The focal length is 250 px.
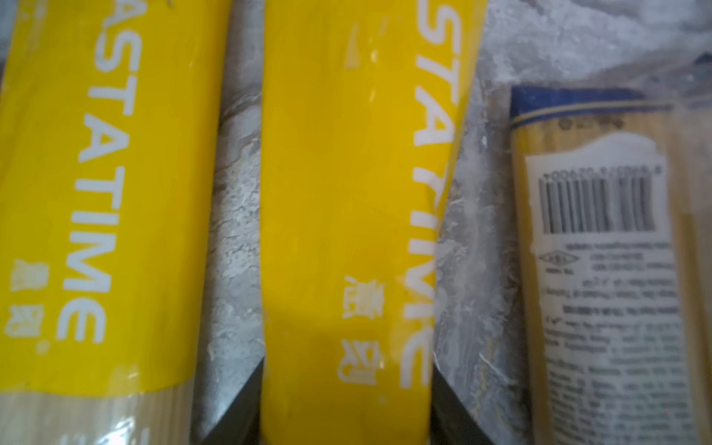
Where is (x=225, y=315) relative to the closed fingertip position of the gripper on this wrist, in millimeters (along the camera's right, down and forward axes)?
(-44, -14, 6)

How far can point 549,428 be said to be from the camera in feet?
0.272

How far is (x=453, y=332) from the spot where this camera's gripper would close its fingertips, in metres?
0.048

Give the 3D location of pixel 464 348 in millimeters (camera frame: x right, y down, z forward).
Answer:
(50, 49, 99)

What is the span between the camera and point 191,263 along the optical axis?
9.0 centimetres

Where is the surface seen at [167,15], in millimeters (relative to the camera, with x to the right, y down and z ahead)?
(-61, -68, 89)

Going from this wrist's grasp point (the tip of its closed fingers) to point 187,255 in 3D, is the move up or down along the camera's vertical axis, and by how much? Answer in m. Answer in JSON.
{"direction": "up", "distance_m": 0.038}

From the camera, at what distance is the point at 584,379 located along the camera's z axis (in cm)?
7.7

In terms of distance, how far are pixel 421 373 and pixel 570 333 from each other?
2.11 inches

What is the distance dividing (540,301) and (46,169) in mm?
172

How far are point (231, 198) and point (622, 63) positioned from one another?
0.577 feet

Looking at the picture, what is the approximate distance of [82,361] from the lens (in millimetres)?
77

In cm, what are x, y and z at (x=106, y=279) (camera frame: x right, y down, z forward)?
(-7.5, 1.9, 8.0)

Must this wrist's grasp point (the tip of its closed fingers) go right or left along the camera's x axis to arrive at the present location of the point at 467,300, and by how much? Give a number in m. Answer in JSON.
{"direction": "right", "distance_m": 0.053}

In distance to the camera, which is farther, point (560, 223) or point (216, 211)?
point (216, 211)

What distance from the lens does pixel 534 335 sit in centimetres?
8.8

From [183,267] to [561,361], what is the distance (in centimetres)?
13.1

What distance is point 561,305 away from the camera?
8.1 centimetres

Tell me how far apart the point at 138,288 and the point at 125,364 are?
0.074 feet

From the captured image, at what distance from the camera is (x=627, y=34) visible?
0.108m

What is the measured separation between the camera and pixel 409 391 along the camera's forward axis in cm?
6.6

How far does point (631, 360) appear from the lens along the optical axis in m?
0.076

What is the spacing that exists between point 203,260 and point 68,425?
58 mm

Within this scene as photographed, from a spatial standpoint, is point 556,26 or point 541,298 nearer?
point 541,298

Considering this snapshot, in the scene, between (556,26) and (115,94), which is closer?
(115,94)
